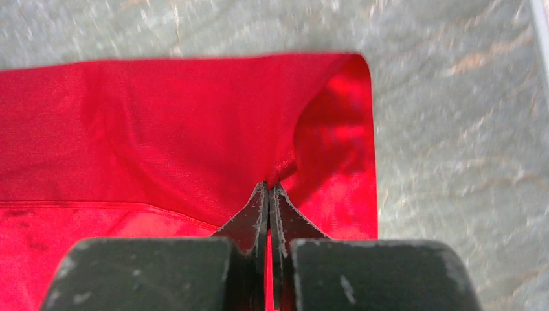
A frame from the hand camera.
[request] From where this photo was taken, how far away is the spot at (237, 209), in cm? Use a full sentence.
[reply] The spot at (237, 209) appears at a camera distance of 25.8 cm.
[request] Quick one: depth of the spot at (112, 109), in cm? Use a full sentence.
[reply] The distance from the camera to the spot at (112, 109) comes out to 28.0 cm.
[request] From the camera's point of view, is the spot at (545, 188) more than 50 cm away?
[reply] no
